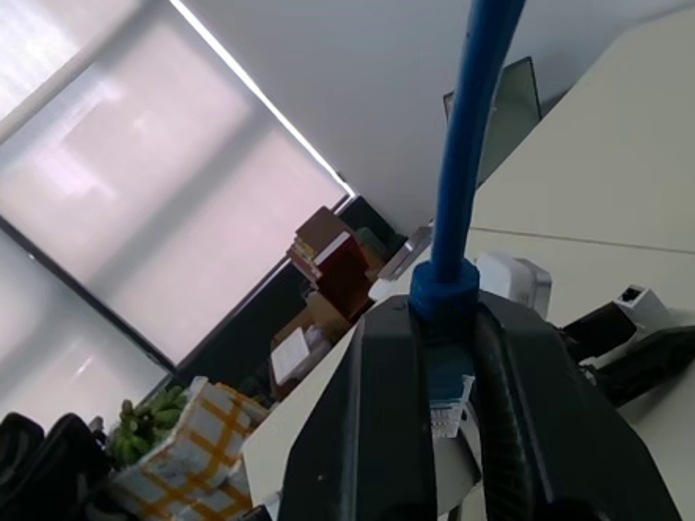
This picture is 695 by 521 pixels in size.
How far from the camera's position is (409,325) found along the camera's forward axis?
0.082 metres

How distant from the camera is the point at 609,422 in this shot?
0.212 ft

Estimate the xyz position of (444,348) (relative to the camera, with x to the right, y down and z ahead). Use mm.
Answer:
(14, 13, 91)

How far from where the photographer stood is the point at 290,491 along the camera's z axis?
0.063m

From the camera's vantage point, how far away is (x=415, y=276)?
0.303 ft

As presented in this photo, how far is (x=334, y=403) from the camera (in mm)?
71

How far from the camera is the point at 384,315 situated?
0.282ft

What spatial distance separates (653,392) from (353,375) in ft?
1.206

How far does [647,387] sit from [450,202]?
1.095 feet

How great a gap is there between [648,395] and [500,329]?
1.162ft

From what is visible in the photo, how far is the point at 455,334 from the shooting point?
0.090 metres

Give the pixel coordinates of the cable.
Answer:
[488,68]

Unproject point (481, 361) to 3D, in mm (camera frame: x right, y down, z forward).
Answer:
(18, 13, 82)

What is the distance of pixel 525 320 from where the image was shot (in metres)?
0.081
